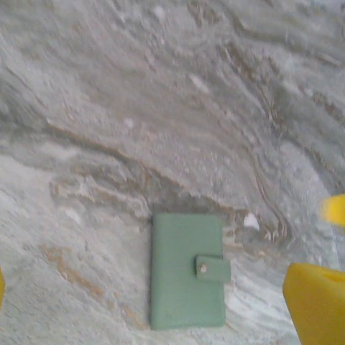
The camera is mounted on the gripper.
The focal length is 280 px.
approach-axis distance from the gripper tips to the card holder at <187, 270> (cm) = 13.5
the card holder at <187, 270> left or right of hand = right
